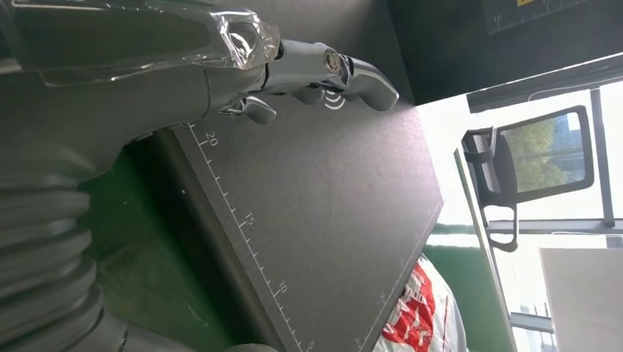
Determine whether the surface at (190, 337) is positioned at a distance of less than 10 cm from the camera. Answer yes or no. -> No.
